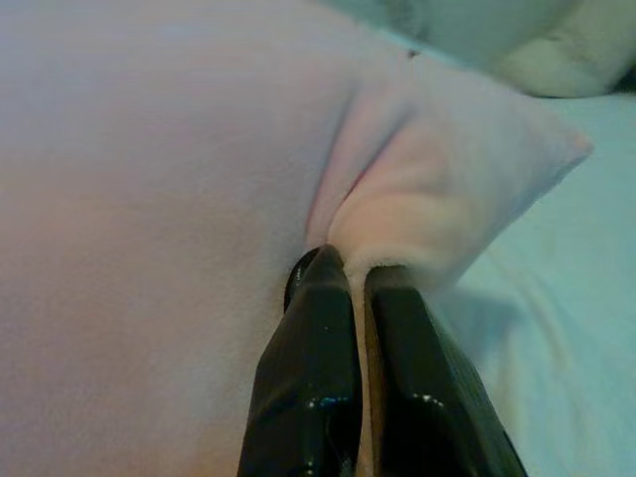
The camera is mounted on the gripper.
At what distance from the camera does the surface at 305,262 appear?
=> 93 millimetres
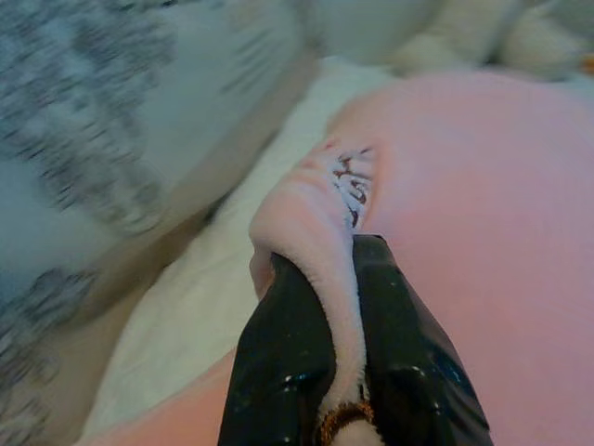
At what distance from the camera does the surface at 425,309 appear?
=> 66 millimetres
